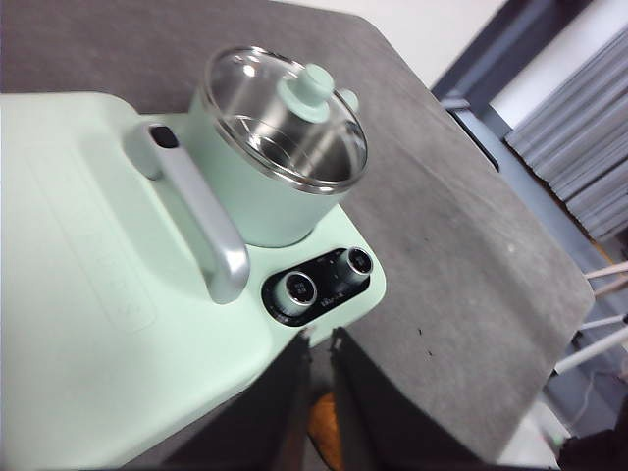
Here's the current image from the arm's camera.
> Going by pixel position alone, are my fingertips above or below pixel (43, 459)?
The fingertips appear above pixel (43, 459) in the picture.
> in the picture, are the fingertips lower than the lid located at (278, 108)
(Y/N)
Y.
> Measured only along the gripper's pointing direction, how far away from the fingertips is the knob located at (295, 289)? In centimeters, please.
It's 21.9cm.
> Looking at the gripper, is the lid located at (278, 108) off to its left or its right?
That's left.
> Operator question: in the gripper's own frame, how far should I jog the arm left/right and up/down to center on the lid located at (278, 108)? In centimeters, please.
Shift 3.8cm left and 3.9cm up.
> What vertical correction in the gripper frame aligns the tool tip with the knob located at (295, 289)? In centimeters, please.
Move the gripper 9.7cm down.
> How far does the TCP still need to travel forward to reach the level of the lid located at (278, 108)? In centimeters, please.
29.5cm in the pointing direction.
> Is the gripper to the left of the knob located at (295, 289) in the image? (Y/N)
N
